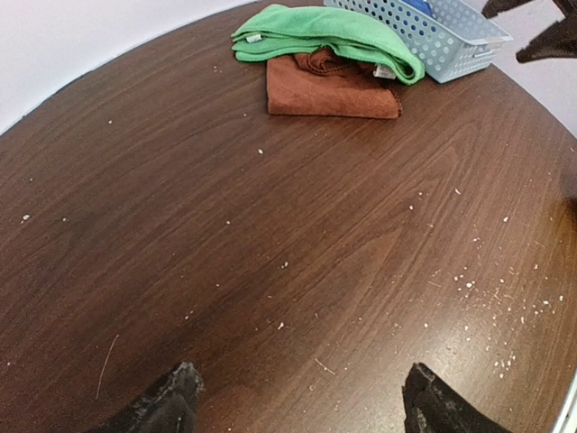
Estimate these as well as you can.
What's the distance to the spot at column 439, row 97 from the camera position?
That's 36.2 centimetres.
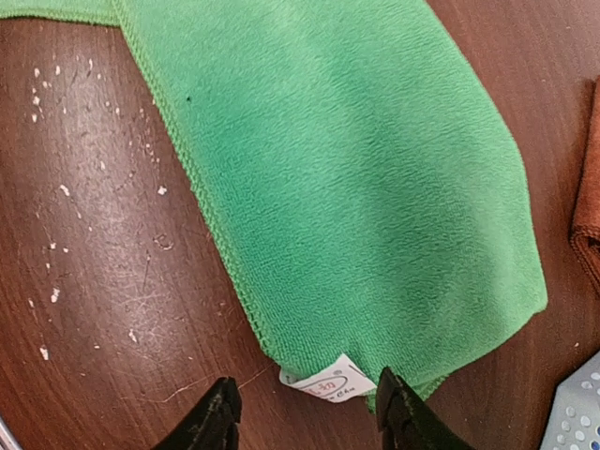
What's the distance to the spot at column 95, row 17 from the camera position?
That's 10.4 centimetres.
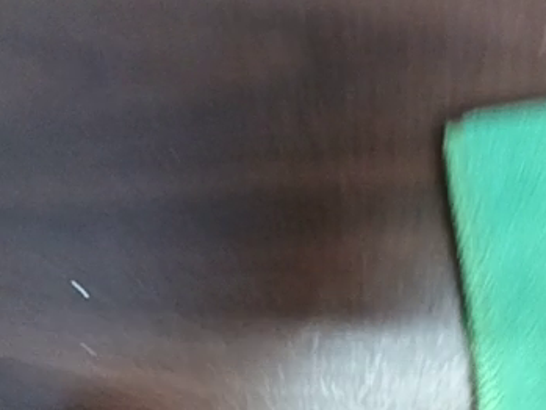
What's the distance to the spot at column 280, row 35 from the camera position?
That's 15.8 centimetres.
